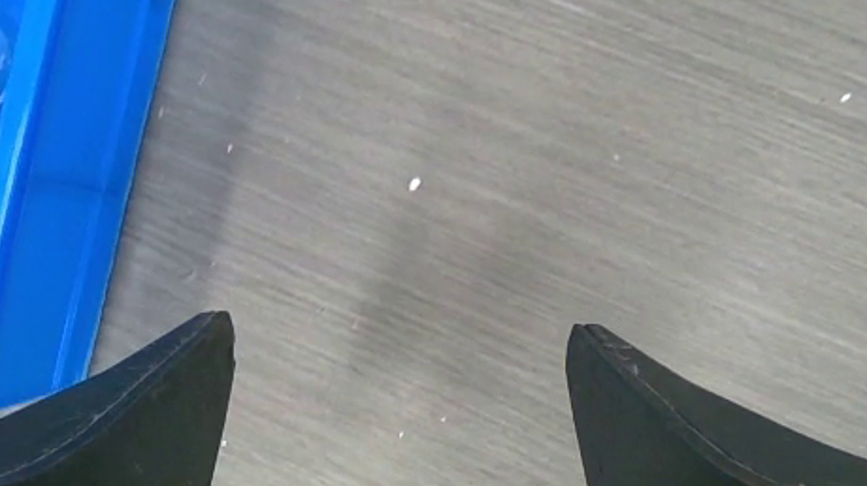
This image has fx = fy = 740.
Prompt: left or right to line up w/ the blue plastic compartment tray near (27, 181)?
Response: Left

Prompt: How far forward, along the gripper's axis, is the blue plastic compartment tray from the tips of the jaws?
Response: 9.1cm

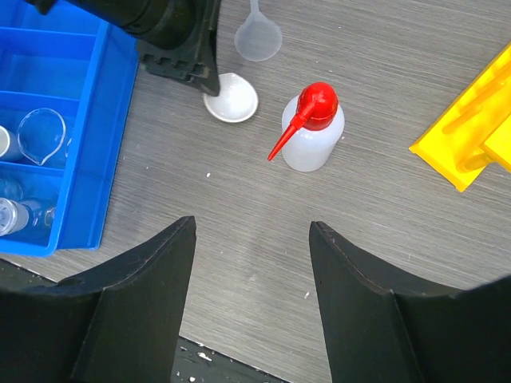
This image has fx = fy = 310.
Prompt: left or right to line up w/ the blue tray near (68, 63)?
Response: Left

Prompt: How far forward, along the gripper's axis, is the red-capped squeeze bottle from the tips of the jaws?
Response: 12.6cm

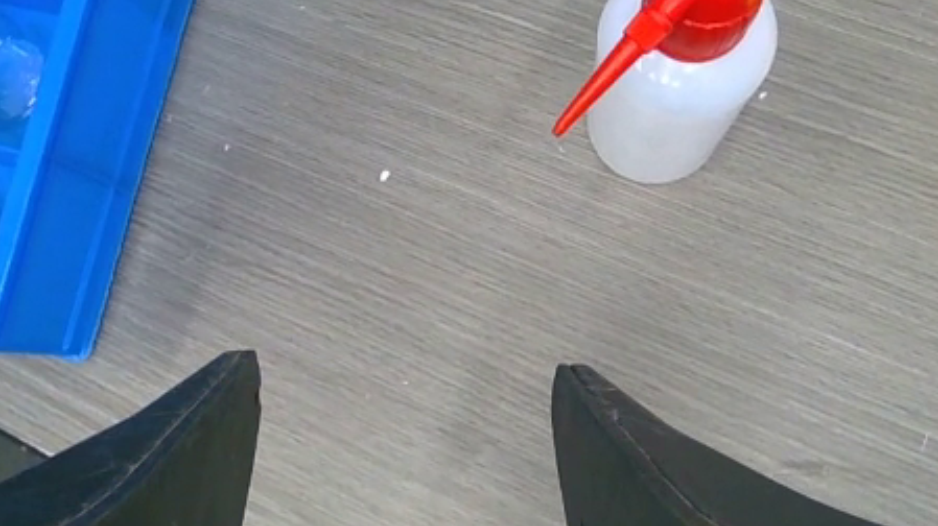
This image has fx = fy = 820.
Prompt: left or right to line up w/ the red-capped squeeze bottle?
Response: Right

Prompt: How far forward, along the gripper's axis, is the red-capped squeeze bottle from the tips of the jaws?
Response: 13.3cm

